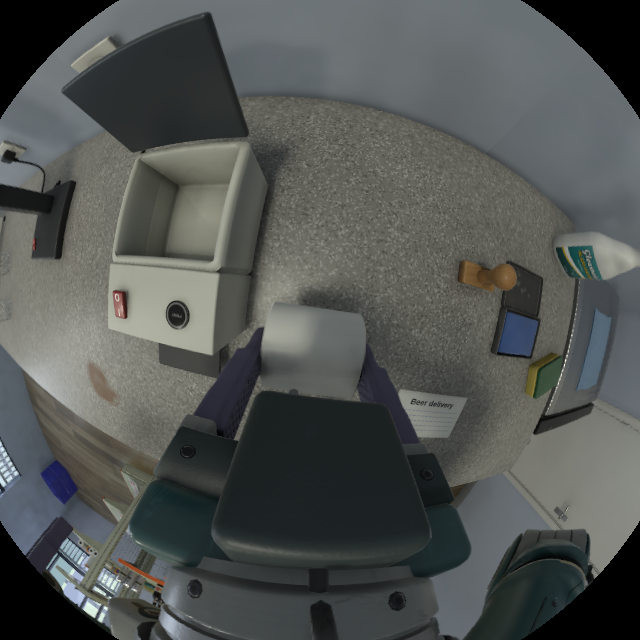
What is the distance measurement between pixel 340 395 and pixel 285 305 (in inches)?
2.67

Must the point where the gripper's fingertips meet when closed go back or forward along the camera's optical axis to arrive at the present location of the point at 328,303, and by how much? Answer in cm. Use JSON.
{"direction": "forward", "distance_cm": 9.1}

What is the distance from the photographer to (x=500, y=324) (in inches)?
10.35

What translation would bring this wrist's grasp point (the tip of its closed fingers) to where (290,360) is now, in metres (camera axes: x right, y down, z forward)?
(-0.011, 0.005, -0.041)

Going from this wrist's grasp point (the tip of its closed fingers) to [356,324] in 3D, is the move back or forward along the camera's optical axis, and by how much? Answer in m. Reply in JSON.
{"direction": "back", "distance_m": 0.029}

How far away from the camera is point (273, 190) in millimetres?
234

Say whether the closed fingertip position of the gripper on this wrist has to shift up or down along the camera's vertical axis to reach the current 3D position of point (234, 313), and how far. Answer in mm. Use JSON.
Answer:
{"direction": "up", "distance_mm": 25}

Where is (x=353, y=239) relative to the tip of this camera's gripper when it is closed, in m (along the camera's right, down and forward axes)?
(0.044, -0.110, 0.080)

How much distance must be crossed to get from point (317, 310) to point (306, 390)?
51 mm

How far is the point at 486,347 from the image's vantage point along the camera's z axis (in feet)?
0.91

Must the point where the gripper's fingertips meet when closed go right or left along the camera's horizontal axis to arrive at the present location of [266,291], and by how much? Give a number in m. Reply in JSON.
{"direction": "left", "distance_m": 0.055}

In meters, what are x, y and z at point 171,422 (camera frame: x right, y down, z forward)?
(-0.233, 0.161, 0.280)

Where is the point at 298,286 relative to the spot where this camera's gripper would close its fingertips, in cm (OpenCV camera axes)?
(-1.8, -5.6, 8.7)

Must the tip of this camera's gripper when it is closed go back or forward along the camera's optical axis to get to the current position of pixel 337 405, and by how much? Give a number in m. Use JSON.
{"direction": "back", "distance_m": 0.121}

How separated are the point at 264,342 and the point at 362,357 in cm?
5.7

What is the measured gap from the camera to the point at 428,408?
0.29m

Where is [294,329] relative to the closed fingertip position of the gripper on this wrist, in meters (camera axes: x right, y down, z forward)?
(-0.009, -0.013, -0.038)

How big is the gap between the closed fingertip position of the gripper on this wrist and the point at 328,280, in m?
0.11

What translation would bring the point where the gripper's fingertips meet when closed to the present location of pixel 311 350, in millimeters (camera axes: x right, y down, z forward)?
(1, -1, -40)

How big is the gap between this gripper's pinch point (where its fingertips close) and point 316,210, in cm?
16.1
